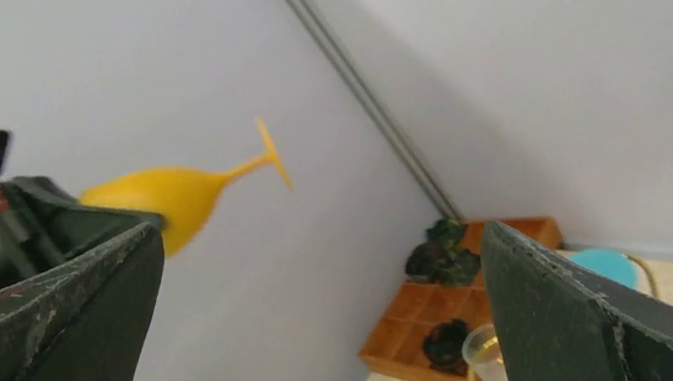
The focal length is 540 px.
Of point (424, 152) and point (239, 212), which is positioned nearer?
point (239, 212)

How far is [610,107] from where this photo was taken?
0.712m

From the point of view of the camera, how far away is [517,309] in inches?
4.80

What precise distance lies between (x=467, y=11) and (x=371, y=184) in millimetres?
409

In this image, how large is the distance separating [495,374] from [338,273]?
371 mm

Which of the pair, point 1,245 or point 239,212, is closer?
point 1,245

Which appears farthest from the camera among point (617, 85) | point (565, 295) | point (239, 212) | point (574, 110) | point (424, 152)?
point (424, 152)

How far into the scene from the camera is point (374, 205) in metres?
1.062

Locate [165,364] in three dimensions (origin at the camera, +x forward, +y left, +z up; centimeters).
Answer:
(86.1, 27.2, -27.4)

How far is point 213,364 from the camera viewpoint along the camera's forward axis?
2.956 ft

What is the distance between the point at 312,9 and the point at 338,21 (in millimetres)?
57

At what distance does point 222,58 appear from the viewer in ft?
2.973

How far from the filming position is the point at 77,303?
0.323 ft

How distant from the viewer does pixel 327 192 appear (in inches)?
39.68

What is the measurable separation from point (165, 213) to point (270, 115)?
20.89 inches

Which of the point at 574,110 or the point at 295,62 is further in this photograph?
the point at 295,62

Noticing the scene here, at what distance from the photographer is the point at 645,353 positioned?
74 millimetres

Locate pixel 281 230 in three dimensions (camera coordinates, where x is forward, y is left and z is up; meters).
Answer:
(0.961, 0.099, -0.070)

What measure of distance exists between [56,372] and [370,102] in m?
0.975

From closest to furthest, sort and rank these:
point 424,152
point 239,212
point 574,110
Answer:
point 574,110 → point 239,212 → point 424,152

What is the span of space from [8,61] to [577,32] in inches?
30.70

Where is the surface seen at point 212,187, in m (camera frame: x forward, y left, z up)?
(0.470, 0.109, 0.003)

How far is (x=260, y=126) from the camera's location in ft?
3.088
